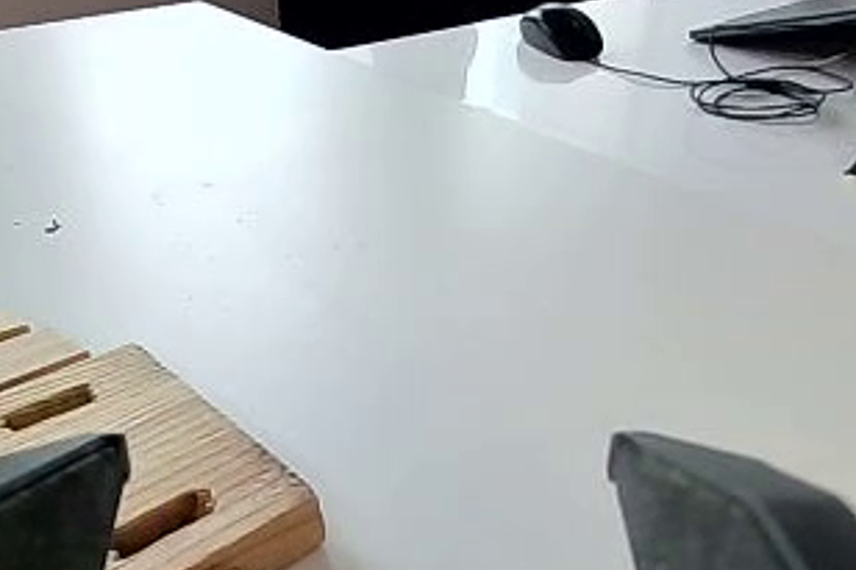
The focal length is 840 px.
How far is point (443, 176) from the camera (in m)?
0.59
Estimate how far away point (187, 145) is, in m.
0.62
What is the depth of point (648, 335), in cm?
43.0
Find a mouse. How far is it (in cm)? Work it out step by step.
Location: (560, 29)
Opposite edges: (523, 33), (601, 33)
Size in pixels = 601 - 523 = 78 px
Physical size: about 7.9 cm
Distance from the camera = focal length * physical size / size in pixels = 840 * 7.9 / 78 = 85.1 cm
